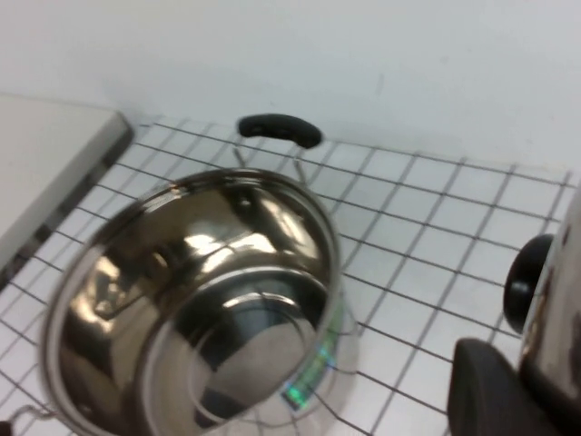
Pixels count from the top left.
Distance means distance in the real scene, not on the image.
Q: Please give distance of point <130, 247> from point <400, 204>.
A: approx. 10.2 in
Q: Tell me the distance from the viewpoint to point <130, 247>.
A: approx. 17.9 in
Q: Which one is farther, camera-wise: point <222, 34> or point <296, 388>?
A: point <222, 34>
Q: Estimate the distance from the camera to point <440, 87>.
A: approx. 19.3 in
Q: Depth to point <400, 204>, please.
A: approx. 21.3 in
Q: Could you tell me how far apart point <296, 388> and point <440, 87> really are?
A: approx. 11.7 in
